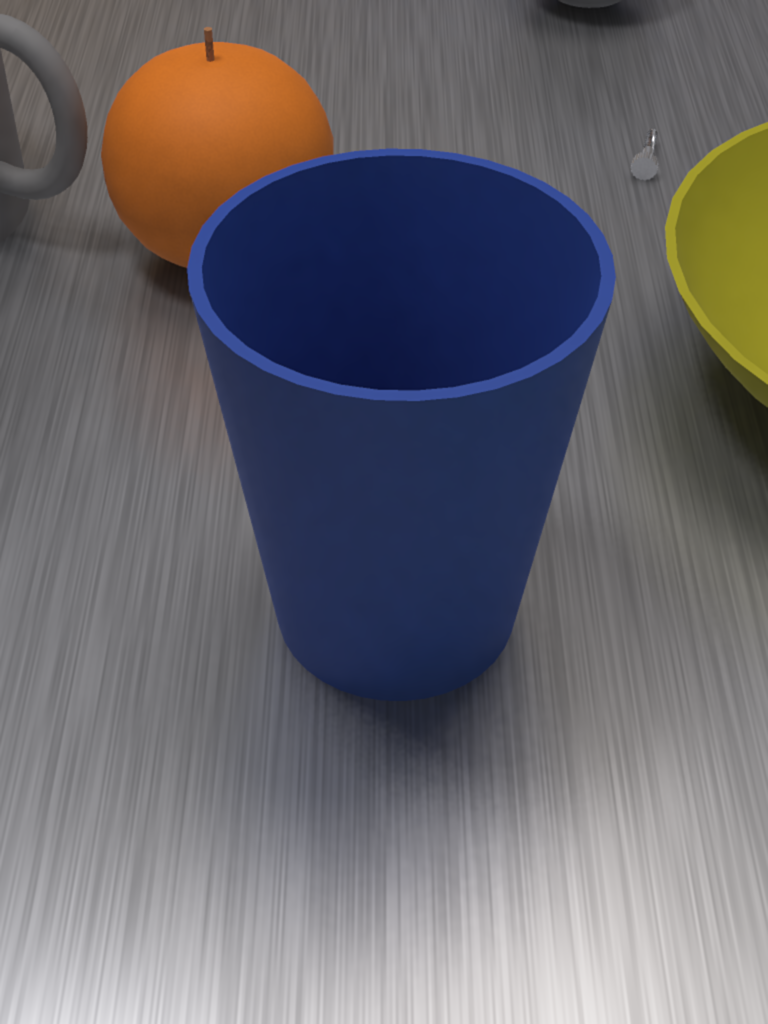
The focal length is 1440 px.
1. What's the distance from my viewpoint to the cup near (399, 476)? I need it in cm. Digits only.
28.8
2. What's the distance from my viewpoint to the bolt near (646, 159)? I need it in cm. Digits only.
52.0
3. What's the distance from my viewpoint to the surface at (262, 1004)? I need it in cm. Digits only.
30.2
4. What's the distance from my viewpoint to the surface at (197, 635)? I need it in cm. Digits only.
37.3
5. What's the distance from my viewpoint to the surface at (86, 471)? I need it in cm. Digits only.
41.6
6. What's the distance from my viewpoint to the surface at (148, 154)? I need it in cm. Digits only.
43.8
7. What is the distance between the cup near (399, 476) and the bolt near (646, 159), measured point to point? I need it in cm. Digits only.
27.7
